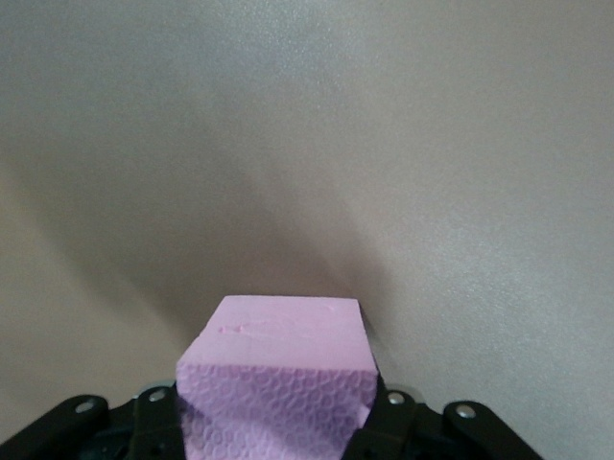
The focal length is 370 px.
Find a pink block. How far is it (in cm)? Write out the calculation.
Location: (278, 376)
Edges: (177, 378), (376, 378)
Span in pixels = 376 - 177 = 199 px
Physical span ≈ 6.0 cm
Distance = focal length · physical span / span in pixels = 370 · 6.0 / 199 = 11.2 cm
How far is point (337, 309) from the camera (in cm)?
15.4
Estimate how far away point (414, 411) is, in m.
0.110
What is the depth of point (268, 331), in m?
0.131
